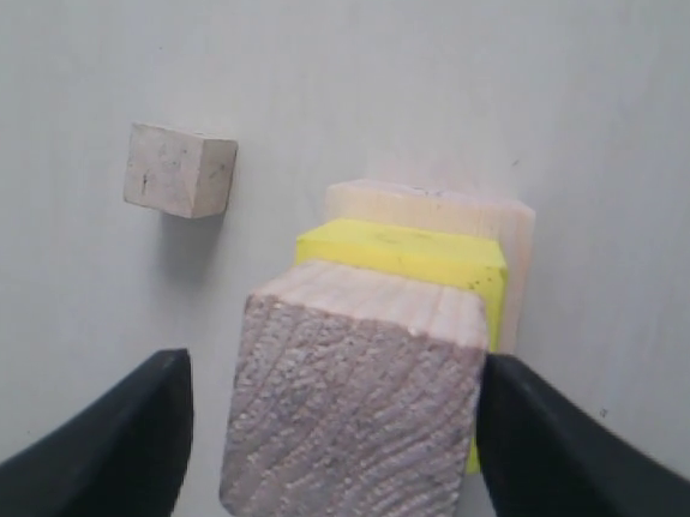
**If I'm looking through this camera, how far away is the smallest cube at (179,170)?**
Approximately 11.1 inches

**If I'm looking through this camera, how far away is point (354,407)?**
Approximately 4.7 inches

**If I'm looking through this camera, how far away is point (449,106)?**
Approximately 11.4 inches

**If I'm looking through this camera, how far away is point (89,296)?**
Approximately 13.7 inches

**If I'm looking through this camera, how far away is point (594,151)?**
Approximately 11.0 inches

**If I'm looking through this camera, how far away is point (551,163)?**
Approximately 11.2 inches

**Point (34,413) is how far from the camera?**
Approximately 14.5 inches

**Quick one: depth of point (223,359)?**
Approximately 13.3 inches

